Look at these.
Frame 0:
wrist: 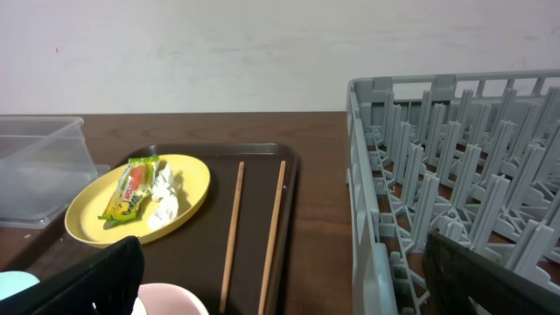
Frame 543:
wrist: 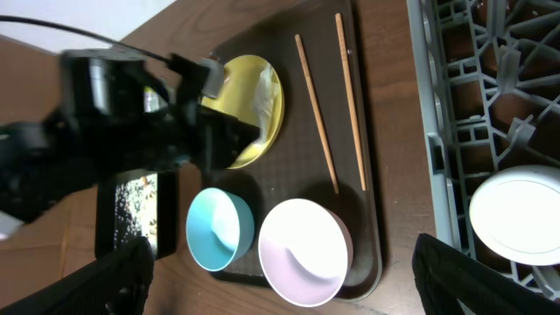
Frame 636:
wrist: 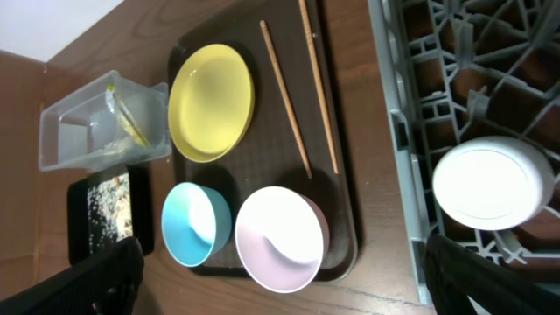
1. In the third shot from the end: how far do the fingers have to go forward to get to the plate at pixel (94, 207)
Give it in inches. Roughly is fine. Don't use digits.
ten inches
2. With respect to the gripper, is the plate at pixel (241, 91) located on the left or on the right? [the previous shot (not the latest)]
left
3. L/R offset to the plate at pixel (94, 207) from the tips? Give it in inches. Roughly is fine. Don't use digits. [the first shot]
left by ten inches
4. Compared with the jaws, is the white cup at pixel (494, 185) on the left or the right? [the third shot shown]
right
